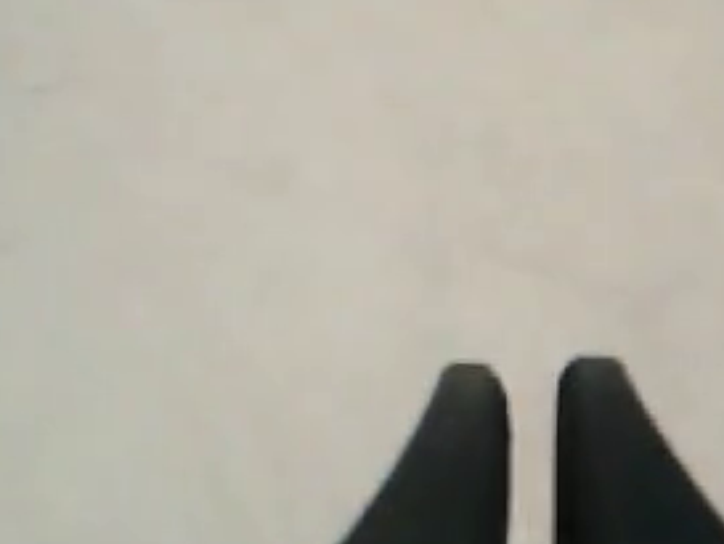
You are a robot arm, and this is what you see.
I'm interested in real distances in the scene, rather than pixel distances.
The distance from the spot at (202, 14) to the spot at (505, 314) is 91 millimetres.
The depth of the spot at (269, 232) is 258 millimetres.
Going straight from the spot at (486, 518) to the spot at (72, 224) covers 195 millimetres.
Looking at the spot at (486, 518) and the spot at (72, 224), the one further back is the spot at (72, 224).
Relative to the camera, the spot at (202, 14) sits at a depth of 273 millimetres.
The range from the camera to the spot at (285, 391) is 251 millimetres.
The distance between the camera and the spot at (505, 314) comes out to 240 millimetres.
